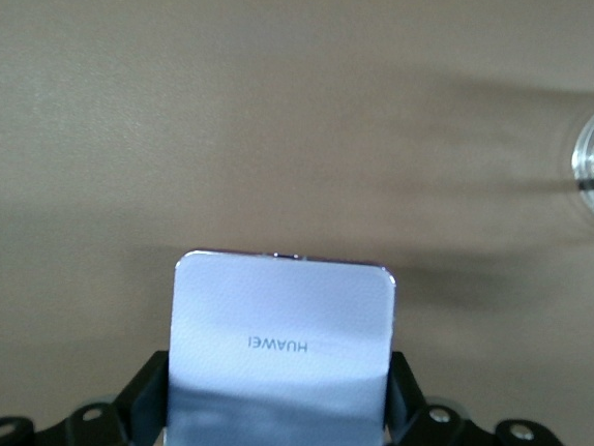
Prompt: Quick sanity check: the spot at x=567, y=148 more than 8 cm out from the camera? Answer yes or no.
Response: Yes.

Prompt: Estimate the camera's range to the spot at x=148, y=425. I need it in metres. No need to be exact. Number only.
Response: 0.13

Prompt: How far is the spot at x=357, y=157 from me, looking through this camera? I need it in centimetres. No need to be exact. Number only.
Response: 18

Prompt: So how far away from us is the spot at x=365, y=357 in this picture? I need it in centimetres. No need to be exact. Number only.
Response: 13

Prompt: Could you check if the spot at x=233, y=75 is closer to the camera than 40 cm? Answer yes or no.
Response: Yes.

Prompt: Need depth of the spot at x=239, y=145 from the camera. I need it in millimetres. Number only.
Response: 173

